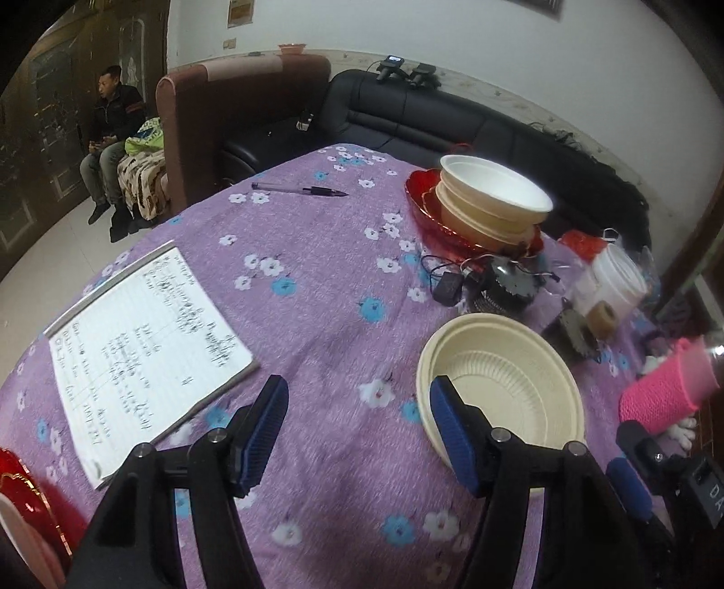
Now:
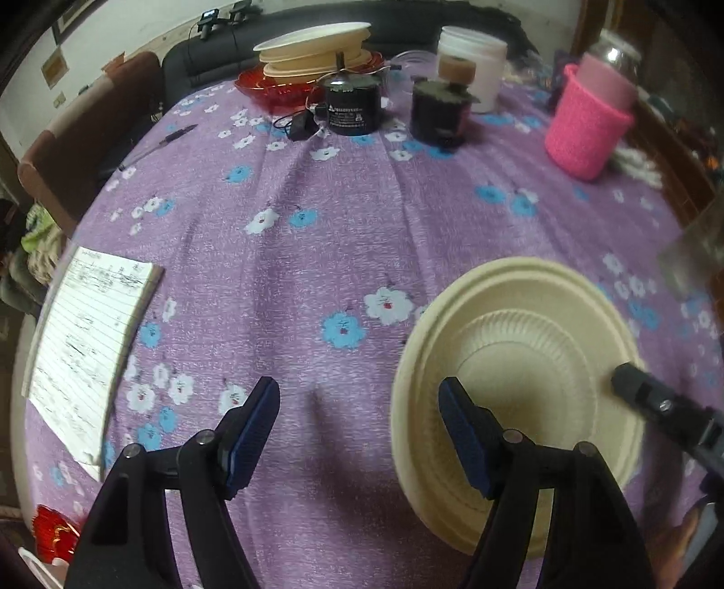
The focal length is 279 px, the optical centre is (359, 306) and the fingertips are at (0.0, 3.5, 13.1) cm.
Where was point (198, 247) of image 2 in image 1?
[307, 374]
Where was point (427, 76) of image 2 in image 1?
[573, 302]
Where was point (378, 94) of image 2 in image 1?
[530, 303]
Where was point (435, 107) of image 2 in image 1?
[566, 343]
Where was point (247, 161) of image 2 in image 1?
[385, 297]
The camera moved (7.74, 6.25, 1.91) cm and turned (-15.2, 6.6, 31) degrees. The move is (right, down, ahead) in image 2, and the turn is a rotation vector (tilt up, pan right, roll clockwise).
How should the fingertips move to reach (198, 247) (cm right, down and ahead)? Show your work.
Match in image 1: (307, 374)
Lens distortion: too large to triangulate
Depth ≈ 18.2 cm
Right of the camera ≈ -12.1 cm
Down from the camera ≈ -4.5 cm
From the fingertips = (right, down, depth) − fingertips = (-12.1, -4.5, 18.2) − (0.0, 3.5, 13.1) = (-12.1, -8.0, 5.1) cm
If I closed now, would that point be between the fingertips? no
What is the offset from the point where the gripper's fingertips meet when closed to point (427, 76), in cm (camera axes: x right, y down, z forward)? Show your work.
Match in image 1: (573, 302)
Lens distortion: too large to triangulate
Depth ≈ 19.1 cm
Right of the camera ≈ 6.5 cm
Down from the camera ≈ -21.7 cm
From the fingertips = (right, down, depth) − fingertips = (6.5, -21.7, 19.1) − (0.0, 3.5, 13.1) = (6.5, -25.2, 6.0) cm
If I closed now, would that point be between the fingertips? no
